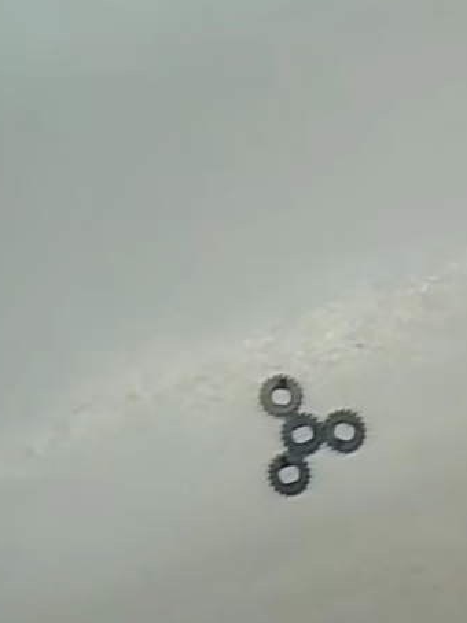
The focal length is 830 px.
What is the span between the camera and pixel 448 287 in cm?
20.9

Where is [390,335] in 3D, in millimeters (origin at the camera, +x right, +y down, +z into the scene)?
(39, 6, 208)

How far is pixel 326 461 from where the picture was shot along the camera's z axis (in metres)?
0.203

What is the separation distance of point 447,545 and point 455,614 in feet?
0.053

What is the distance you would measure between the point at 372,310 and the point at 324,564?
0.064 meters

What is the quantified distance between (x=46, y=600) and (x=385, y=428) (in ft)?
0.315

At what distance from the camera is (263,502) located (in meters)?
0.202

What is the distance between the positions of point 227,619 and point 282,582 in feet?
0.053

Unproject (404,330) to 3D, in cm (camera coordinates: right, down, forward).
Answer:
(4.3, 0.5, 20.8)

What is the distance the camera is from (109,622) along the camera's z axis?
20.2 cm

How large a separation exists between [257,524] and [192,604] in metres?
0.025

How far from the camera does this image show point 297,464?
0.202m

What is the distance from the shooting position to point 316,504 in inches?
7.93

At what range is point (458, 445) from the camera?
20.3 cm

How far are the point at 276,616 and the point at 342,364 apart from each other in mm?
64

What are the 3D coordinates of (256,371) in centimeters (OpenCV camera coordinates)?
(0.6, 1.5, 20.8)

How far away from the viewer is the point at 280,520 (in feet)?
0.661

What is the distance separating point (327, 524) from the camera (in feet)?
0.657
